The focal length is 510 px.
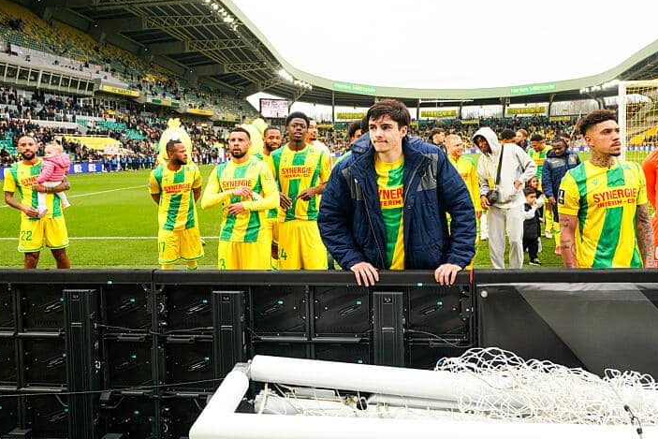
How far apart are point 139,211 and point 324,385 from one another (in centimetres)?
1300

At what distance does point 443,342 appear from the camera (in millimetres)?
2531

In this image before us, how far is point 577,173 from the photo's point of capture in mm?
3448

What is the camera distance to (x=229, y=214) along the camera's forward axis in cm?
491

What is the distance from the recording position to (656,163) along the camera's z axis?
432 centimetres

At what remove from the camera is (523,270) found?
2449 mm

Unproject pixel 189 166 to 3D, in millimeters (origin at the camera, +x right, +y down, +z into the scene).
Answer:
(-1640, -631, 6127)

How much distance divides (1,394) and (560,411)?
2791mm

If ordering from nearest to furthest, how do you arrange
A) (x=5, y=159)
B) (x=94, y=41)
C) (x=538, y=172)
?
(x=538, y=172)
(x=5, y=159)
(x=94, y=41)

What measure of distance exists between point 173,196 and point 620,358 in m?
4.89

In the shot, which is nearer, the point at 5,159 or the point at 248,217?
the point at 248,217

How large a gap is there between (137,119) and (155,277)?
4409 cm

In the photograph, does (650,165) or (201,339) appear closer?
(201,339)

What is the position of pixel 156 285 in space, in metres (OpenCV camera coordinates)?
(-0.88, 0.34, 2.70)

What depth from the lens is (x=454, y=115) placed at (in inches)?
2725

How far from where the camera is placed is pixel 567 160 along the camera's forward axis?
7.01 m

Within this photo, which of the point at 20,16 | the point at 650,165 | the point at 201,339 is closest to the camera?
the point at 201,339

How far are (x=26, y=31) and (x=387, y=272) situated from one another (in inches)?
1583

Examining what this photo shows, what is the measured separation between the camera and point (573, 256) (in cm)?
343

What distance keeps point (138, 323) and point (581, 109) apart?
68329 millimetres

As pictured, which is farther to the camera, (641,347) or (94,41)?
(94,41)

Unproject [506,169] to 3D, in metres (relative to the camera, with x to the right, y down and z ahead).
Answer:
(2.10, -0.59, 5.93)

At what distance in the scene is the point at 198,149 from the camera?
42.6m
